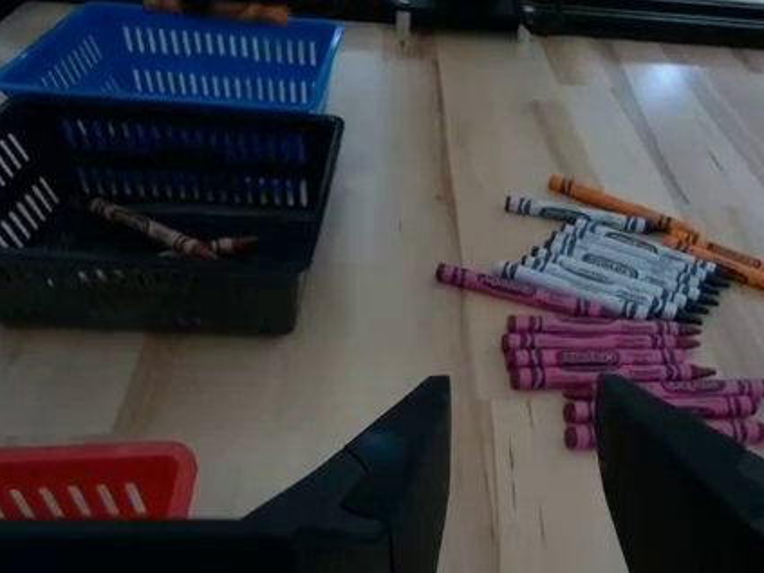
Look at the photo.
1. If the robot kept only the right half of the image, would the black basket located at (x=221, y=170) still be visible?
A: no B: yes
A
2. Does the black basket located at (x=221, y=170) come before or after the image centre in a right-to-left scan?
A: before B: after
B
